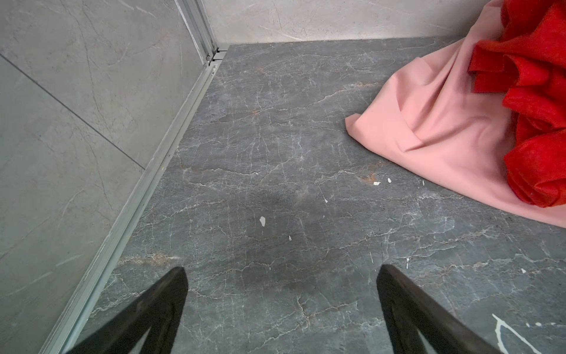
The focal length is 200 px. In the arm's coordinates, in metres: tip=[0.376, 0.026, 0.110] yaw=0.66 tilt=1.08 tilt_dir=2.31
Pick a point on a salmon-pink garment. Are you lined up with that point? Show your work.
Salmon-pink garment: at (429, 129)
Spot straight below the gripper: (297, 298)
Gap right in the image ≈ 0.156 m
Gap up in the image ≈ 0.144 m
Image right, in the arm's axes = (cos(yaw), sin(yaw)) = (cos(0.66), sin(0.66)) = (0.790, 0.613)
Image up, in the arm's axes = (-sin(yaw), cos(yaw)) = (-0.613, 0.790)
Move = gap right × image right + gap up × image up = 0.156 × (0.790, 0.613) + 0.144 × (-0.613, 0.790) = (0.035, 0.209) m
Goal = tip + move = (0.376, 0.026) + (0.035, 0.209) = (0.411, 0.235) m
Length of the move = √(0.035² + 0.209²) = 0.212 m
Lined up (within 0.02 m)? 0.212 ≥ 0.02, so no
